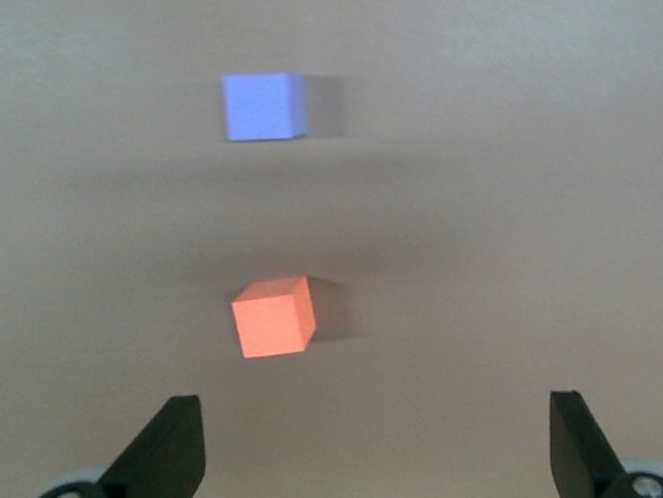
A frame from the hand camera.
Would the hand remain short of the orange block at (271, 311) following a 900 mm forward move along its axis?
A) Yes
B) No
B
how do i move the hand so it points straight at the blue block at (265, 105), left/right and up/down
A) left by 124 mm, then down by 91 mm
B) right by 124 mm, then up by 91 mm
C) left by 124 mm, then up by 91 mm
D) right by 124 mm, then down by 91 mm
C
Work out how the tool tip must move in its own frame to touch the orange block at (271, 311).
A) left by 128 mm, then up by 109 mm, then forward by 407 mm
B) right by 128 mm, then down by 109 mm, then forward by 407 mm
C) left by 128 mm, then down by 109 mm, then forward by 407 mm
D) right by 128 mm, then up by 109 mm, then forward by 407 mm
C
